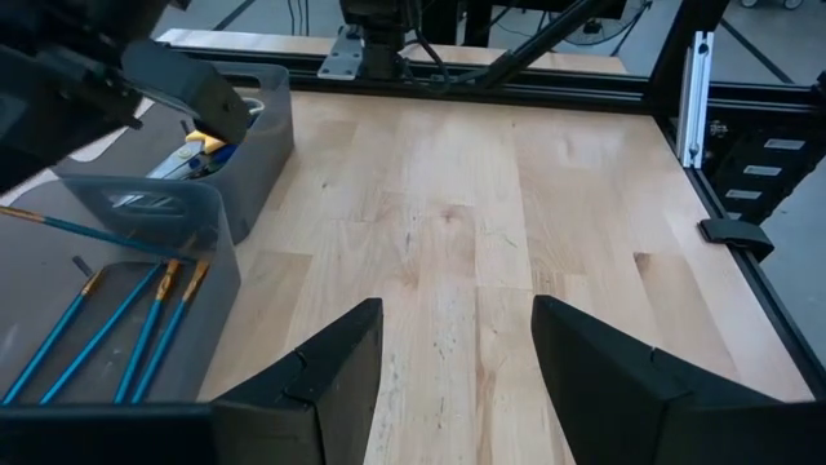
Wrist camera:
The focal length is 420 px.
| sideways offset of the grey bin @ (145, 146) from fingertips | 27.7 cm to the left |
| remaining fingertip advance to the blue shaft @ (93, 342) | 15.4 cm |
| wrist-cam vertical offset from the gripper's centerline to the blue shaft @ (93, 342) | 11.6 cm down |
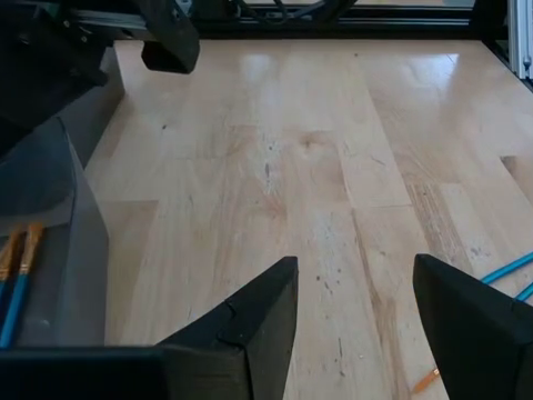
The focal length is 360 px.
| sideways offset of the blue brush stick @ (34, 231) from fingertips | 19.7 cm to the left |
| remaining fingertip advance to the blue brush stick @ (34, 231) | 11.5 cm |
